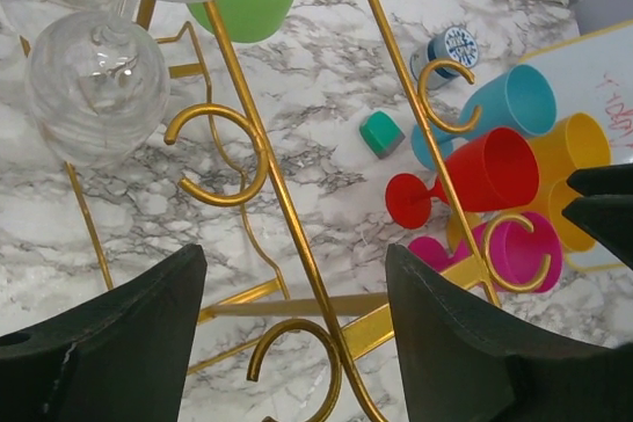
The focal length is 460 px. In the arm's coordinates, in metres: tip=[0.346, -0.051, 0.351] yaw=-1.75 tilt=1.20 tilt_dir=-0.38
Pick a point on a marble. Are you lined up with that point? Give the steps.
Marble: at (19, 264)
Where the gripper would land if lowered straight down: (152, 303)
Error right in the image ≈ -0.116 m
Error up in the image ≈ 0.030 m
Image right, in the arm's axes = (cos(yaw), sin(yaw)) = (cos(-1.75), sin(-1.75)) = (-0.178, -0.984)
Image up, in the arm's axes = (-sin(yaw), cos(yaw)) = (0.984, -0.178)
Move = error right × image right + error up × image up = -0.116 × (-0.178, -0.984) + 0.030 × (0.984, -0.178) = (0.050, 0.109) m
Goal = tip + move = (0.346, -0.051) + (0.050, 0.109) = (0.396, 0.058) m
Distance to move = √(0.050² + 0.109²) = 0.120 m
Lined up (within 0.02 m)? 0.120 ≥ 0.02, so no
